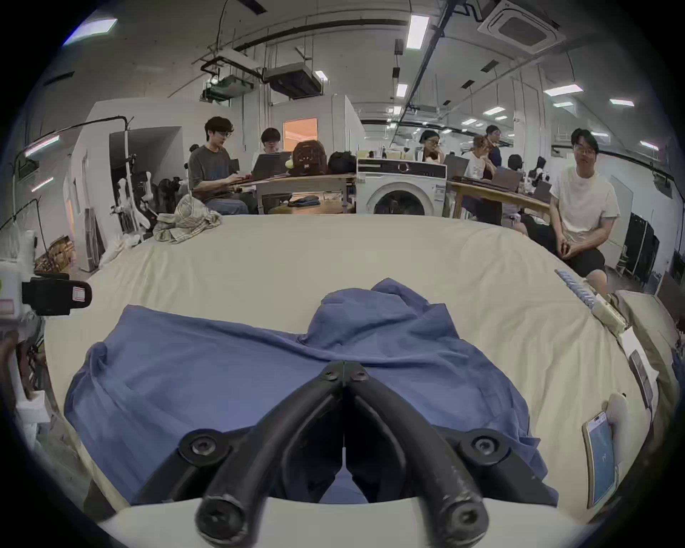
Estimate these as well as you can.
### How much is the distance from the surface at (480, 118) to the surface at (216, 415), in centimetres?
954.3 centimetres

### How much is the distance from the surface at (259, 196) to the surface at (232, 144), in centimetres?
472.1 centimetres

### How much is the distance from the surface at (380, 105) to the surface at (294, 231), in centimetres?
789.0 centimetres

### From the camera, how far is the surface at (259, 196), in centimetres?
160.5 centimetres

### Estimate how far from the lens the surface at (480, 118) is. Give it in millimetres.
5062 millimetres

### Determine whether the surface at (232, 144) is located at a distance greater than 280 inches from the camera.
no

